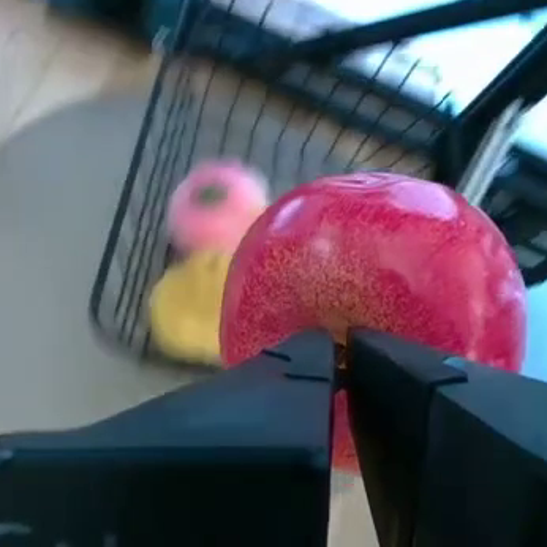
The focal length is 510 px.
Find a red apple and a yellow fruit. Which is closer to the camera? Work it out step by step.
Red apple: at (373, 253), depth ≈ 13.3 cm
Yellow fruit: at (187, 293), depth ≈ 34.7 cm
Depths: 13.3 < 34.7
Closer: red apple
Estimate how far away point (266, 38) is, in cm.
51.1
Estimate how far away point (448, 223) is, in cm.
13.8
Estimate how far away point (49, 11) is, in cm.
47.1
